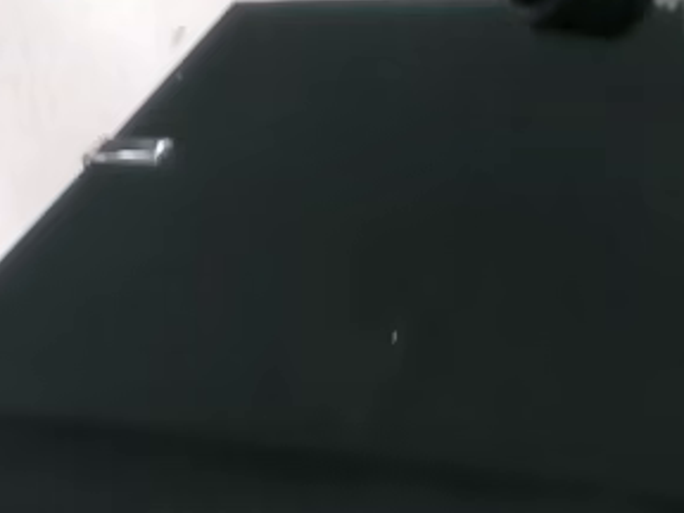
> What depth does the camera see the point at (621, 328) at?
It's roughly 0.544 meters from the lens.
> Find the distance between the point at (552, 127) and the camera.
That's 0.669 meters.
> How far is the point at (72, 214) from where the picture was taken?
Roughly 0.721 meters from the viewpoint.
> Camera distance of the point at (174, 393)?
Close to 0.588 meters.
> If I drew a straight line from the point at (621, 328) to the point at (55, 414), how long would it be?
Close to 0.231 meters.
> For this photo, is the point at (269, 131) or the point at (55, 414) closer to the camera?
It looks like the point at (55, 414) is nearer.
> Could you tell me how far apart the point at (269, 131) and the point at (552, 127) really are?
Approximately 0.148 meters.
